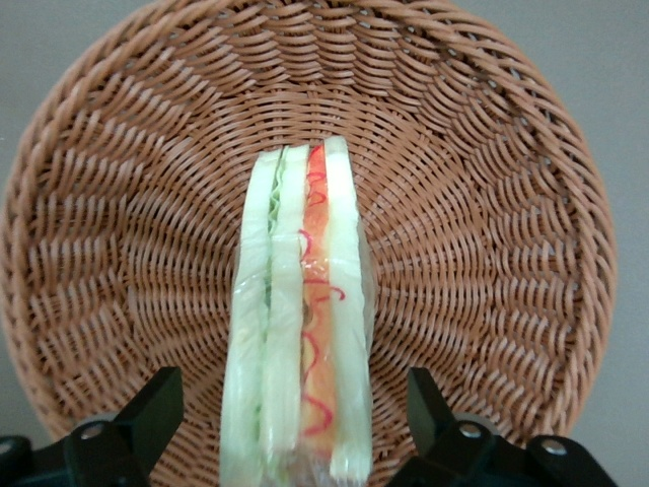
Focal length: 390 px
Is the basket weave at (487, 233) inside 80 mm of the manipulator's finger tips? Reply YES or NO.
=> NO.
The sandwich at (299, 336): how far above or below the gripper axis, as the wrist camera sees it?
=> 26 mm up.
